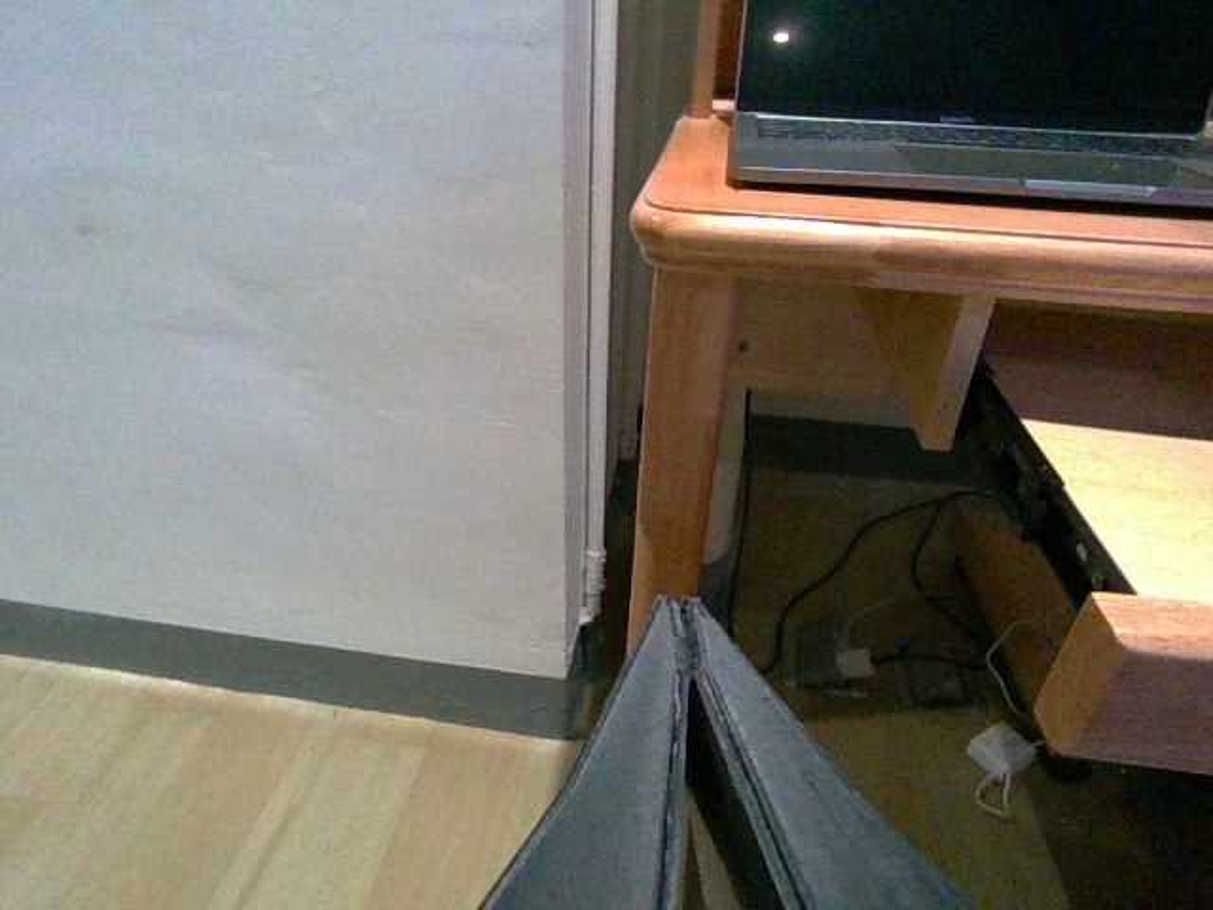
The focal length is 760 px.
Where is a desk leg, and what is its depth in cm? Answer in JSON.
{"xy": [692, 304], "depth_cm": 34.5}
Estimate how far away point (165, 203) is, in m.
0.663
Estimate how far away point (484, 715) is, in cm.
100.3
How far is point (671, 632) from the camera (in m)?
0.089
